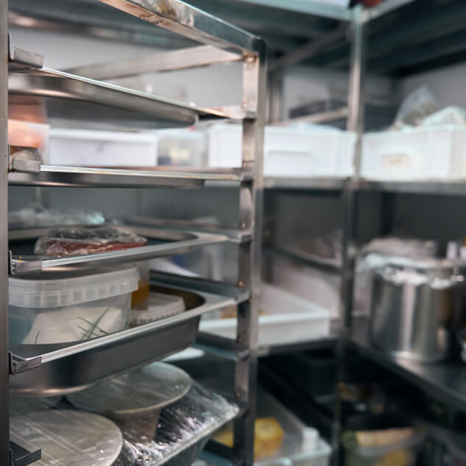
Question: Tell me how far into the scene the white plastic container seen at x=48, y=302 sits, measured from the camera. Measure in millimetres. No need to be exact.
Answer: 750

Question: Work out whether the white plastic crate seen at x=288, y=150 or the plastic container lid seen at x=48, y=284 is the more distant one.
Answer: white plastic crate

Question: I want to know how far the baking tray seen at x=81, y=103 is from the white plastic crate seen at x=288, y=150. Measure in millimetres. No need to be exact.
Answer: 758

